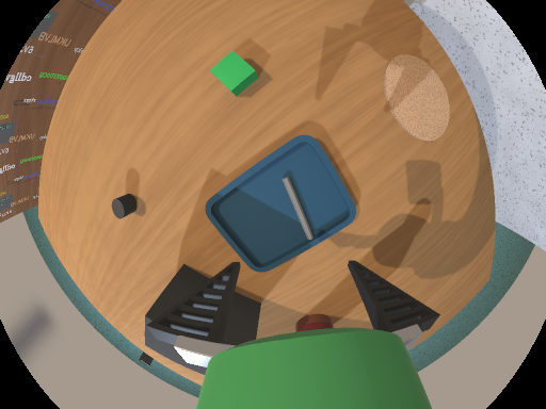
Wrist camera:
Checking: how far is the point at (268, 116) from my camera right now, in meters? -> Close to 0.153 meters.
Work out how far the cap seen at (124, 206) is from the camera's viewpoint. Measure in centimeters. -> 16.3 centimeters from the camera.
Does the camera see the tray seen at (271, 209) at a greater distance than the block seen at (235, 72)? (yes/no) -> yes
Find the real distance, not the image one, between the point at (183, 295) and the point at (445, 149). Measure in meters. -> Roughly 0.346 meters.
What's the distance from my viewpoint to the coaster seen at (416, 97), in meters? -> That's 0.130 meters.
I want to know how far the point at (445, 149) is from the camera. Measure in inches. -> About 5.7 inches from the camera.
